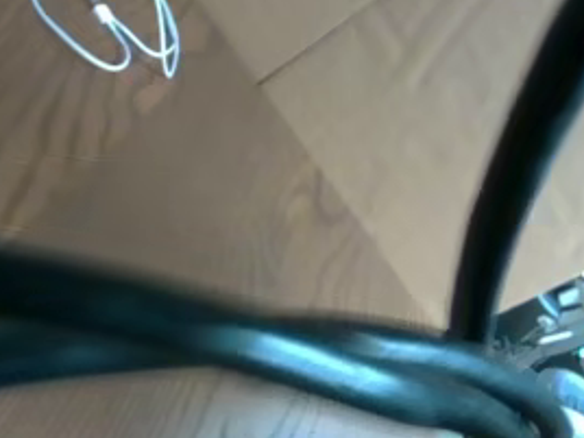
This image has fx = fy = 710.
Which one is farther, camera-wise: pixel (105, 134) or pixel (11, 410)?
Answer: Pixel (105, 134)
Estimate how far from the lens pixel (75, 160) is. Answer in mm.
Answer: ~471 millimeters
How far away does pixel (319, 44) sit from the point where this was shot? Answer in mm.
Answer: ~816 millimeters
What's the length of the vector from pixel (343, 245) to pixel (236, 397)? Answer in mm.
Answer: ~352 millimeters
Work out how far pixel (236, 397) is from the camera's viewpoint. Answer in mm.
Answer: ~491 millimeters
Say the depth of pixel (343, 245). Answer in mm.
Answer: ~816 millimeters
In this picture, how far from the camera is pixel (240, 393)? Answer in mm.
Answer: ~499 millimeters
Give me the direct distance from pixel (11, 410) to pixel (75, 160). Answer in mm.
Answer: ~195 millimeters
